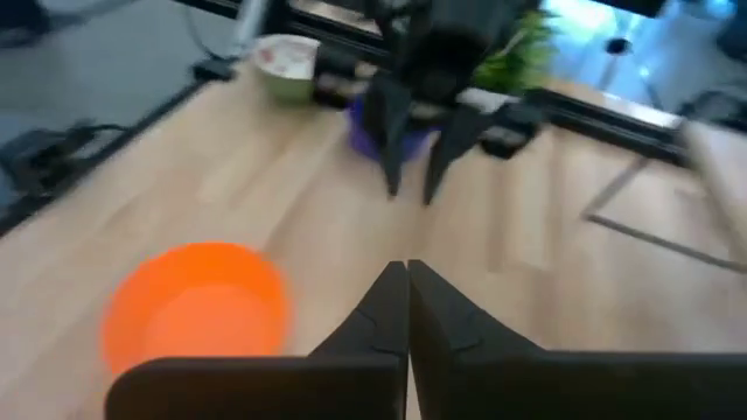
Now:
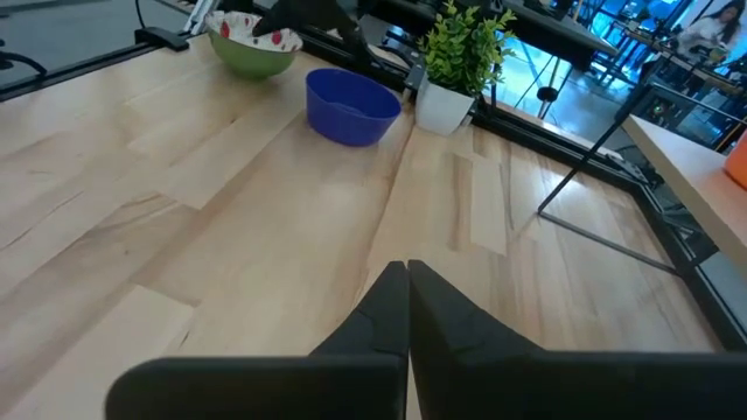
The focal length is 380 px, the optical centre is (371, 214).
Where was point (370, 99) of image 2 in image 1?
hidden
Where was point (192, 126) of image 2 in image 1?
[246, 164]
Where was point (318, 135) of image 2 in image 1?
[359, 157]
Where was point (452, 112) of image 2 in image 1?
hidden
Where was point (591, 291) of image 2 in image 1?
[641, 303]
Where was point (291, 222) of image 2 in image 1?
[338, 256]
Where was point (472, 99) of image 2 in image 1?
[518, 98]
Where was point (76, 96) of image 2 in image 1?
[149, 149]
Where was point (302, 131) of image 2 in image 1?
[345, 154]
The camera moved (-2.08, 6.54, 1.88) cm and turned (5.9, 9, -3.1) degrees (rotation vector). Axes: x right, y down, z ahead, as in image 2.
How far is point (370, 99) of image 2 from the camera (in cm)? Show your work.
Match in image 1: hidden, so can't triangulate
Depth by eye: about 49.6 cm
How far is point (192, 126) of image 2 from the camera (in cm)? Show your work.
Match in image 1: (246, 164)
Lens distortion: small
Corrected for the turn = (246, 164) rotated by (-5.9, -9, 3.1) degrees = (179, 193)
Disparity in y = 193 - 126 = 67 px
Pixels from centre = 193 - 214 = -21 px
Depth = (focal length * move down - pixels from centre * move ahead) / disparity = (380 * 6.54 - (-21) * 1.88) / 67 = (2485.2 - (-39.48)) / 67 = 2524.68 / 67 = 37.7 cm
